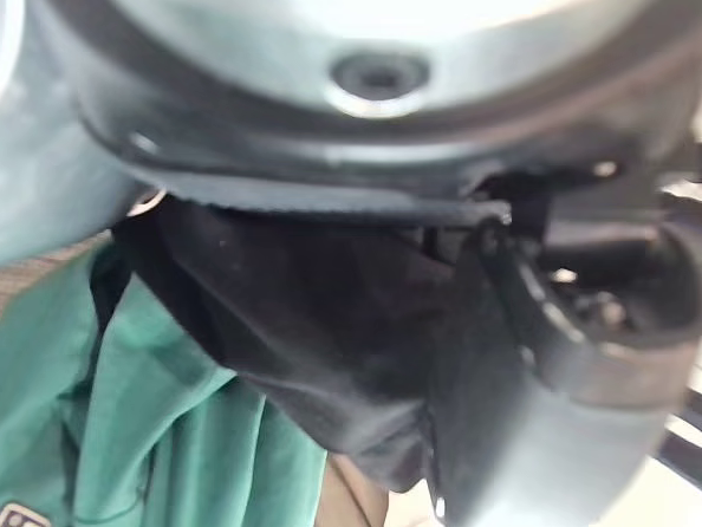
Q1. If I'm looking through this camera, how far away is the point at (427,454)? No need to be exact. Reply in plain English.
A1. The image puts the point at (427,454) at a depth of 0.08 metres.

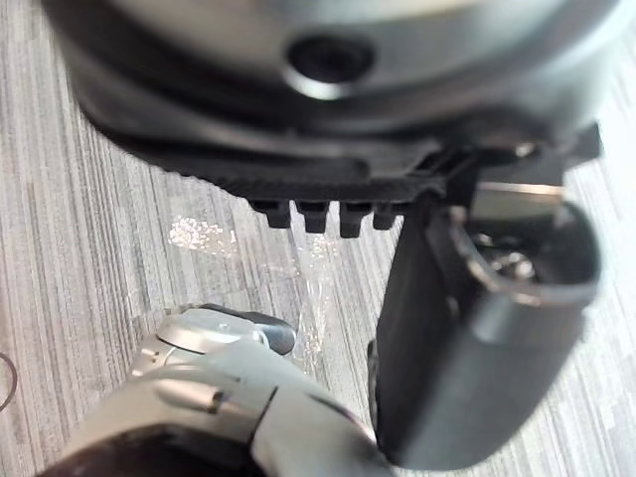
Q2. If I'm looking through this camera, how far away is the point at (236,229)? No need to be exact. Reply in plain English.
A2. The image puts the point at (236,229) at a depth of 0.58 metres.

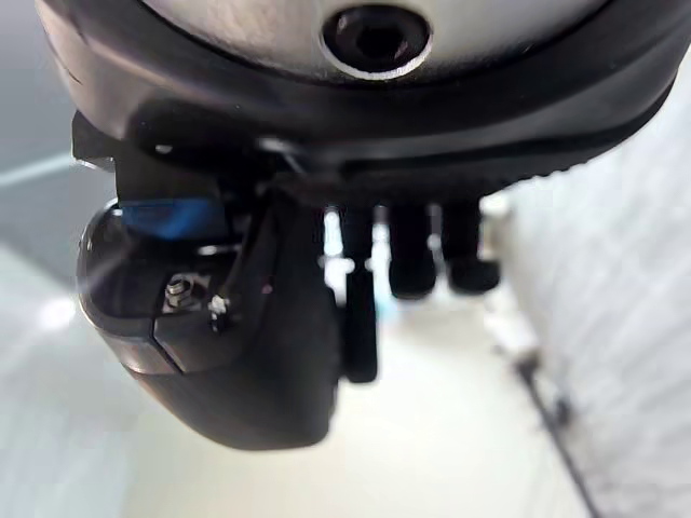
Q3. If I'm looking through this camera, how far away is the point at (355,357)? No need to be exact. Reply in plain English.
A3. The image puts the point at (355,357) at a depth of 0.10 metres.

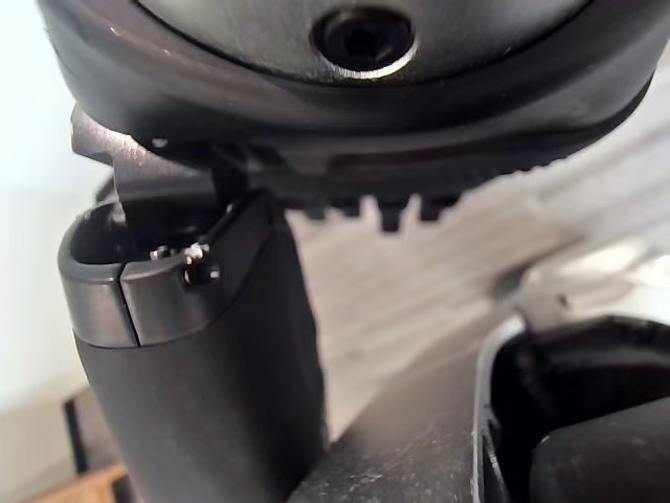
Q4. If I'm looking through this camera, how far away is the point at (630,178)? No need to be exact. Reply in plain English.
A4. The image puts the point at (630,178) at a depth of 0.49 metres.

